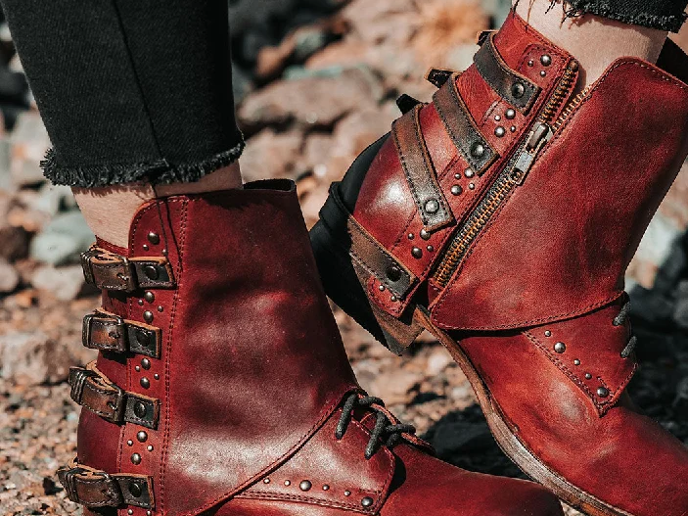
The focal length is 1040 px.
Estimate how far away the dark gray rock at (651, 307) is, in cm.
276.6
